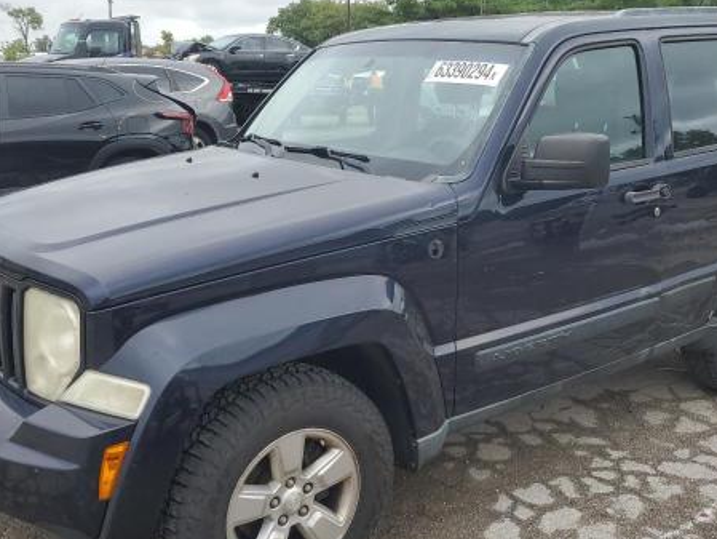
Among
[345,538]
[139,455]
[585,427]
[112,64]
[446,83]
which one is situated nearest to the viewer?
[139,455]

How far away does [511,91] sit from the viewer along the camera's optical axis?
2986mm

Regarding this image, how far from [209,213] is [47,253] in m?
0.50

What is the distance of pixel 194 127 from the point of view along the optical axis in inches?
348

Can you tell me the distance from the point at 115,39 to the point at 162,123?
10352 mm

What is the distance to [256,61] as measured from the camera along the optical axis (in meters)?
19.6

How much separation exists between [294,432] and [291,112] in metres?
1.80

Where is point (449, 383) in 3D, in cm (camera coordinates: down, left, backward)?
(39, -32, -285)

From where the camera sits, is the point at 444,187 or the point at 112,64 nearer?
the point at 444,187

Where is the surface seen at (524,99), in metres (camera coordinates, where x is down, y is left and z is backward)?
(-0.61, -0.60, -2.99)

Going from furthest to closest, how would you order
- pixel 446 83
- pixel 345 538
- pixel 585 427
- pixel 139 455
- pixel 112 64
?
pixel 112 64 → pixel 585 427 → pixel 446 83 → pixel 345 538 → pixel 139 455

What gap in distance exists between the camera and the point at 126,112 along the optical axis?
7.99 metres

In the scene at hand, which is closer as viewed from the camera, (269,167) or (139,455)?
(139,455)

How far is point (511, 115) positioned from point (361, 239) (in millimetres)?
798

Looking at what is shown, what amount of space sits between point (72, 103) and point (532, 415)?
563 centimetres

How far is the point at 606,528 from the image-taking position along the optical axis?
9.98 ft

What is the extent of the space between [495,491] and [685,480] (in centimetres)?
81

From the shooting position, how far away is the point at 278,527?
2478 mm

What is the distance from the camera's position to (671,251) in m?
3.52

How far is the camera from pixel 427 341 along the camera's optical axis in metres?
2.73

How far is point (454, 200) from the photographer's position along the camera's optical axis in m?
2.76

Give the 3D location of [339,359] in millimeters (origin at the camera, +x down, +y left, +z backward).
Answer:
(289, 61, -2672)
